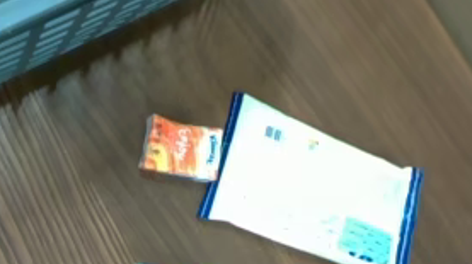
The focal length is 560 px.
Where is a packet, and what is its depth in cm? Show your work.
Position in the image: (307, 191)
Edge pixels: (297, 248), (339, 142)
Apparent size = √((339 - 297)² + (248 - 142)²) = 114 px
Real size ≈ 12.0 cm
Distance from the camera = focal length × real size / apparent size = 560 × 12.0 / 114 = 58.9 cm
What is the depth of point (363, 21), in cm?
68.9
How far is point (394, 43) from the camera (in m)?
0.695
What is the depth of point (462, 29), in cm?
72.2
